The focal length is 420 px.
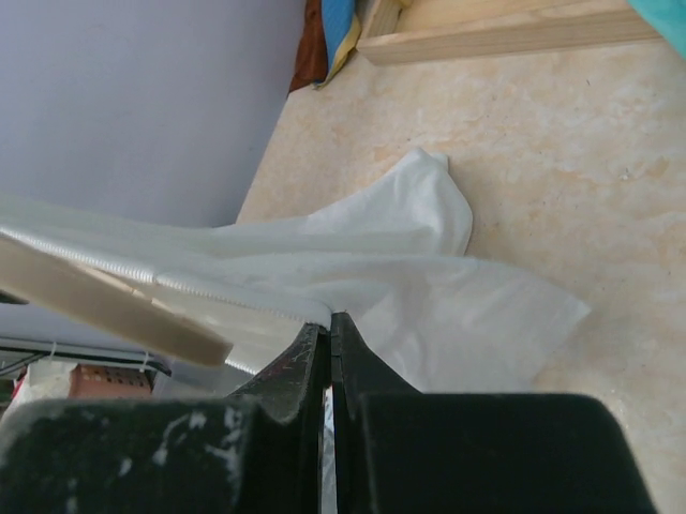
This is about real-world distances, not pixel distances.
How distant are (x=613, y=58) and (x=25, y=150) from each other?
827mm

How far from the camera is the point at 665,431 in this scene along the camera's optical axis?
13.06 inches

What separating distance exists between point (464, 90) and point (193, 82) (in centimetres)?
51.6

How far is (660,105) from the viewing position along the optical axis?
1.285 ft

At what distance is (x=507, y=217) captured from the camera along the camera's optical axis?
0.469 m

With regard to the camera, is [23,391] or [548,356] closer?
[548,356]

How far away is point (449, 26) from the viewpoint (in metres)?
0.531

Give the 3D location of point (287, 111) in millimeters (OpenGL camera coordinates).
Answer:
(-111, 301, -846)

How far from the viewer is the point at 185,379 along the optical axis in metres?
0.850

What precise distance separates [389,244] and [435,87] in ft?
0.886

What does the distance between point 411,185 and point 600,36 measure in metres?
0.247

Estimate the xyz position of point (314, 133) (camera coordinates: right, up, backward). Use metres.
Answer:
(-0.051, 0.232, -0.763)

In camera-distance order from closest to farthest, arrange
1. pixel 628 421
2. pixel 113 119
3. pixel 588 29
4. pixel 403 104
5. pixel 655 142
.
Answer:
pixel 628 421 < pixel 655 142 < pixel 588 29 < pixel 403 104 < pixel 113 119

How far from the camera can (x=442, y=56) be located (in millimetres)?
583

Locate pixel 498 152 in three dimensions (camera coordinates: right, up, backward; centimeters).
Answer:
(18.5, 12.9, -49.7)

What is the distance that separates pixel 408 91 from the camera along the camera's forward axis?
62.6 cm

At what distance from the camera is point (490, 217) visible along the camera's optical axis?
48.3cm

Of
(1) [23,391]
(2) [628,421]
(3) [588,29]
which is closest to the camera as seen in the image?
(2) [628,421]

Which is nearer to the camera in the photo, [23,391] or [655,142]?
[655,142]

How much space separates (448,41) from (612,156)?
0.263 meters

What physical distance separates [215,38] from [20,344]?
663 millimetres

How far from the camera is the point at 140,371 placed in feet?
2.927
